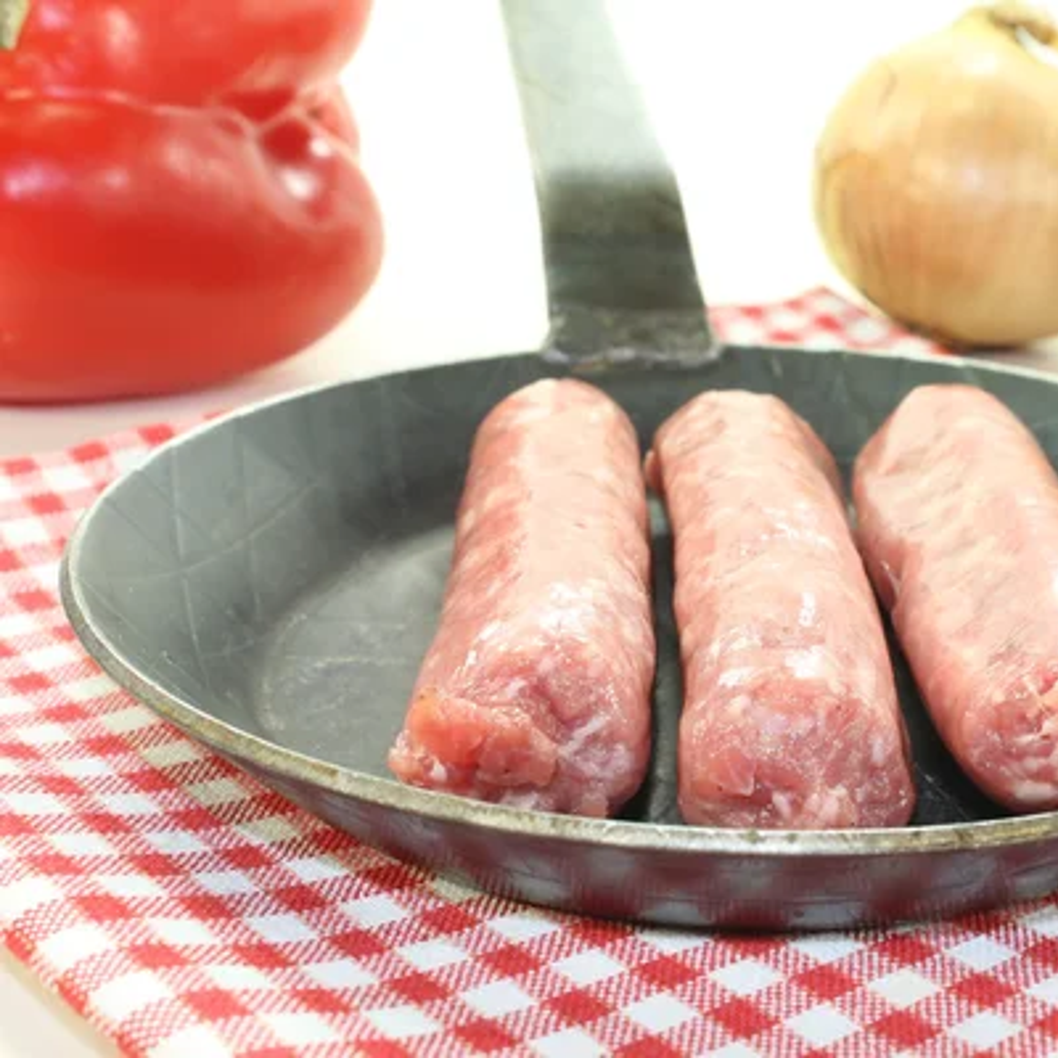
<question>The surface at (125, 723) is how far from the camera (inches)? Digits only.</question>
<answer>17.6</answer>
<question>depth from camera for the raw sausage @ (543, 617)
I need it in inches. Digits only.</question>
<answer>16.3</answer>
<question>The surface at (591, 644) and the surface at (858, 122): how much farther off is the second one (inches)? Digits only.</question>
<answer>8.3</answer>
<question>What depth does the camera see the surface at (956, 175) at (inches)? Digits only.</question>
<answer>23.6</answer>
